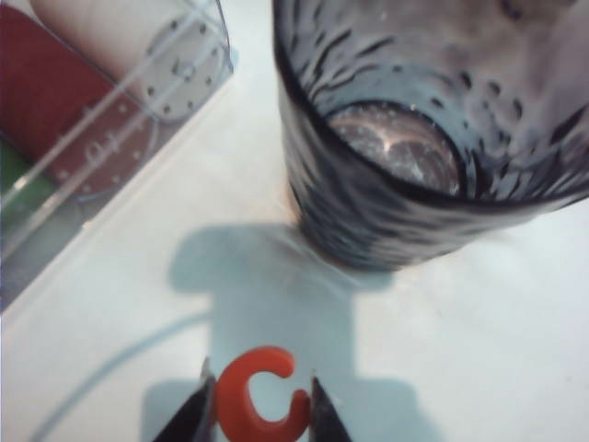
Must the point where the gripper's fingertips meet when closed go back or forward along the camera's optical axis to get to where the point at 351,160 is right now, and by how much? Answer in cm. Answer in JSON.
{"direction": "back", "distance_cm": 2.4}

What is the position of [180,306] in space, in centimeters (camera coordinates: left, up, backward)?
(4.5, -3.3, -15.9)

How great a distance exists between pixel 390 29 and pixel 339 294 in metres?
0.094

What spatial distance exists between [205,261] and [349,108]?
0.086m

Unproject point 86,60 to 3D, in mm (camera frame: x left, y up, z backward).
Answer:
(73, 55, -144)

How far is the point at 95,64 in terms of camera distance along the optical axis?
0.144m

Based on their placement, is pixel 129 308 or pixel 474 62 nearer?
pixel 474 62

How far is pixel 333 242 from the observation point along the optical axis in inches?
5.47

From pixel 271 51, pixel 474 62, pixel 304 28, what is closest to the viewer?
pixel 304 28

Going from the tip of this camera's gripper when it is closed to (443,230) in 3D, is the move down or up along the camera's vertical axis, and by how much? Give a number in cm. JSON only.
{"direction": "up", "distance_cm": 3.5}

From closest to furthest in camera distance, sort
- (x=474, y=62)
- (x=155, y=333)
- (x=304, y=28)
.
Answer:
(x=304, y=28), (x=474, y=62), (x=155, y=333)

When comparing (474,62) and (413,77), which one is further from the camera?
(413,77)

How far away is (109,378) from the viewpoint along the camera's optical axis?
6.00 inches

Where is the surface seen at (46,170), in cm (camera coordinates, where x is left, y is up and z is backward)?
(8.1, 1.6, -13.4)

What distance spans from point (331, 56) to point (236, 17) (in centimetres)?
7.7

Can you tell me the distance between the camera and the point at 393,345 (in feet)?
0.516

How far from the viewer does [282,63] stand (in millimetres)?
74

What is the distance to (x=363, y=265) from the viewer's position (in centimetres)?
15.4

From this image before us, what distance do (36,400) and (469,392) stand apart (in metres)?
0.157

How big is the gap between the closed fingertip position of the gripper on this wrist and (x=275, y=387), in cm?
6.2

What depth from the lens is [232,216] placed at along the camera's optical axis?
16.7 cm

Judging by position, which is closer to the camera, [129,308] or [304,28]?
[304,28]

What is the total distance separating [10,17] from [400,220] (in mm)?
152

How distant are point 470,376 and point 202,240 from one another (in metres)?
0.113

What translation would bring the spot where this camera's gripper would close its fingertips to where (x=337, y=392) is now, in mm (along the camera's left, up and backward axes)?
(-23, -26, -57)

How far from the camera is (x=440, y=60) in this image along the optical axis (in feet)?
0.470

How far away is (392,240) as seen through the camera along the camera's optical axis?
4.13 inches
